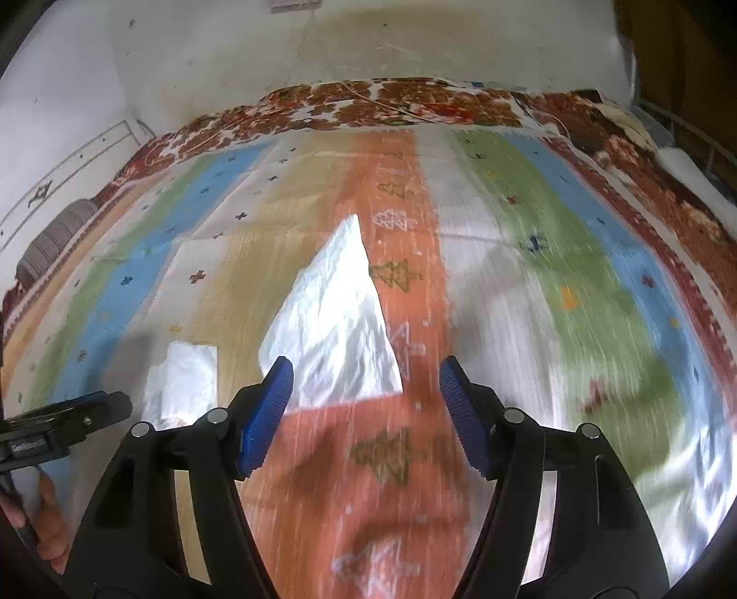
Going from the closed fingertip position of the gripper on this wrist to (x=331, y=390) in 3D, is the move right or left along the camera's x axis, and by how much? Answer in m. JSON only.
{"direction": "left", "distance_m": 0.021}

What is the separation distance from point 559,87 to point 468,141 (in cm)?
62.1

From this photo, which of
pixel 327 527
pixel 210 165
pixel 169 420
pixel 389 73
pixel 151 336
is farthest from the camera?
pixel 389 73

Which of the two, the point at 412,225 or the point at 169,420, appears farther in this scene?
the point at 412,225

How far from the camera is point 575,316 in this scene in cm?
17.5

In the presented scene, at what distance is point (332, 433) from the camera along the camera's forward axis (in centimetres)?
14.5

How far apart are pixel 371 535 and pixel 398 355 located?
11.0 cm

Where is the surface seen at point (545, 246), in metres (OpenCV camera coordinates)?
(0.176, -0.044, 0.234)

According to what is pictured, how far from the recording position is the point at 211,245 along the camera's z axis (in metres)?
0.28

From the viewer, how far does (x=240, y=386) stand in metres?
0.17

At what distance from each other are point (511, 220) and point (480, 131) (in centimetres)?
36.4

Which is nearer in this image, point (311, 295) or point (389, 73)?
point (311, 295)

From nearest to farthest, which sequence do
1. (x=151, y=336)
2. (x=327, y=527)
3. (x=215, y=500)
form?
(x=215, y=500)
(x=327, y=527)
(x=151, y=336)

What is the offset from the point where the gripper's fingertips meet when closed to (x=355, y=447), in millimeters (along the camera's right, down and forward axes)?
(-7, 48, 9)

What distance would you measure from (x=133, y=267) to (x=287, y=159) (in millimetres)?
312

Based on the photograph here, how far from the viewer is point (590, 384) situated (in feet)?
0.45

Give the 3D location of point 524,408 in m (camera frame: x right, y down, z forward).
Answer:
(0.094, 0.069, 0.138)

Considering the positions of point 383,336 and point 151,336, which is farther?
point 151,336

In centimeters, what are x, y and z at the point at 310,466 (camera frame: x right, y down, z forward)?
(-3.0, 9.6, 13.2)

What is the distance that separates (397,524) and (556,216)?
1.096 ft

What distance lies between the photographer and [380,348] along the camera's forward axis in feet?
0.55

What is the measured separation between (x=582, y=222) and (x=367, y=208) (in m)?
0.26

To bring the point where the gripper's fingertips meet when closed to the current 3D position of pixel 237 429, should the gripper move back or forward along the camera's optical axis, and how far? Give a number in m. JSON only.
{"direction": "back", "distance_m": 0.062}

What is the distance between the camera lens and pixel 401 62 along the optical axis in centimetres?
68.1

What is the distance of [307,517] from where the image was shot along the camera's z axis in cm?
11.0

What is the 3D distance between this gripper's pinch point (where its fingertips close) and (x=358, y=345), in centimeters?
4.0

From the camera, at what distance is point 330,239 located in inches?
7.63
